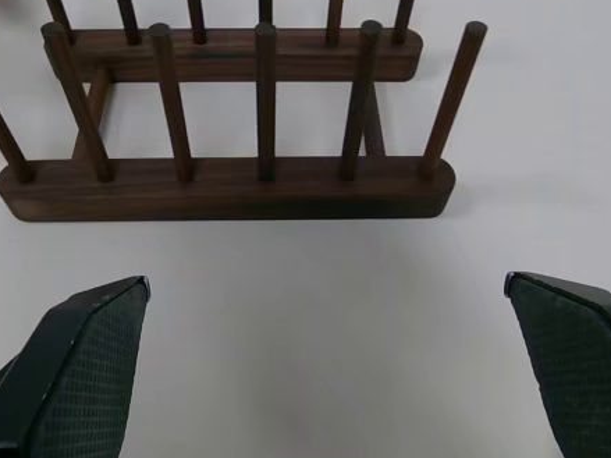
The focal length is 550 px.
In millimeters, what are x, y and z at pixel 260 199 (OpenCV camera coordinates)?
(-18, -12, 226)

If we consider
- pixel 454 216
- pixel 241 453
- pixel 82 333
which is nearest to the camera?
pixel 82 333

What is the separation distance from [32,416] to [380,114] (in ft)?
0.787

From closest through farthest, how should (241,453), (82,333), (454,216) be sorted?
(82,333) → (241,453) → (454,216)

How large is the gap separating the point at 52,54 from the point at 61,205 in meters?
0.070

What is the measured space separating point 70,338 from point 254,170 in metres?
0.168

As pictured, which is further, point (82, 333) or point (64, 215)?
point (64, 215)

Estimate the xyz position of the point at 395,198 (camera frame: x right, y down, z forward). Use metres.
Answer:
(0.036, -0.012, 0.227)

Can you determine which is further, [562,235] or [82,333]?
[562,235]

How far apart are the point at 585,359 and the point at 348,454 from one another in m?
0.116

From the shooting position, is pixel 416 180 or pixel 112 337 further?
pixel 416 180

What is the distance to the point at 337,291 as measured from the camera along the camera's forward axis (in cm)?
21.6

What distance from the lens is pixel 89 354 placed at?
0.073m

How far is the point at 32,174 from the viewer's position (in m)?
0.220

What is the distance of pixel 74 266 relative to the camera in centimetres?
21.7

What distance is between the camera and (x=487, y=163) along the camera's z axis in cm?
25.7

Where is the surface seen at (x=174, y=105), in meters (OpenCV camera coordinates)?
(-0.047, -0.044, 0.195)

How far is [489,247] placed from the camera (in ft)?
0.753

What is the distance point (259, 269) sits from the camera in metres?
0.221

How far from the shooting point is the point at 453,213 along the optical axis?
9.48 inches

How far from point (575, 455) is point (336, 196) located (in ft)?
0.495

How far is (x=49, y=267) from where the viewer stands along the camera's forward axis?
215 millimetres

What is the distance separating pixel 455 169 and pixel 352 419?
12.7 cm
